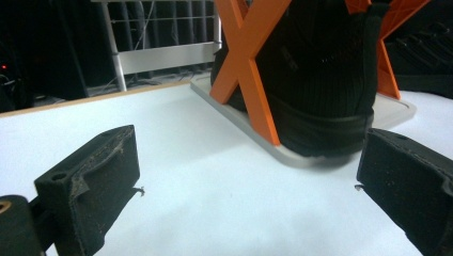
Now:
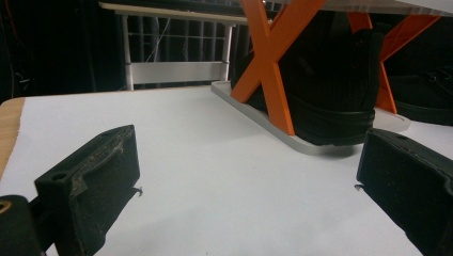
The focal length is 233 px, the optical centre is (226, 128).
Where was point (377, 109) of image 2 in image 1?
[378, 95]
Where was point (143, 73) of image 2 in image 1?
[133, 61]
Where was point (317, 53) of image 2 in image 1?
[302, 43]
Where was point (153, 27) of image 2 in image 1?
[137, 11]
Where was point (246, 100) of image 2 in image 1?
[226, 101]
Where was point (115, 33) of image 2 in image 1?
[98, 22]
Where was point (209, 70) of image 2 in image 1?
[202, 53]
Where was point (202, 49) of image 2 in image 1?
[192, 30]
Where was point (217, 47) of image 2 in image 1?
[208, 26]
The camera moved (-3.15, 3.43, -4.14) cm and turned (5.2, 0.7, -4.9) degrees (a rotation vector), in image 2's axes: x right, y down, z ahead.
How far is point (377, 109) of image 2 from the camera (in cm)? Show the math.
In image 1: (378, 95)
Lens distortion: small
Corrected for the turn = (378, 95) rotated by (-5.2, -0.7, 4.9) degrees = (374, 129)
Disparity in y = 129 − 109 = 20 px
Pixels from centre = 129 − 128 = 1 px
Depth = (focal length × move down − pixels from centre × move ahead) ÷ disparity = (233 × 3.43 − 1 × (-4.14)) ÷ 20 = (799.19 − (-4.14)) ÷ 20 = 803.33 ÷ 20 = 40.2 cm
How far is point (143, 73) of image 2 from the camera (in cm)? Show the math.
In image 1: (133, 61)
Lens distortion: small
Corrected for the turn = (133, 61) rotated by (-5.2, -0.7, 4.9) degrees = (137, 75)
Disparity in x = 137 − 143 = -6 px, too small to triangulate
Estimated depth ≈ 165.6 cm
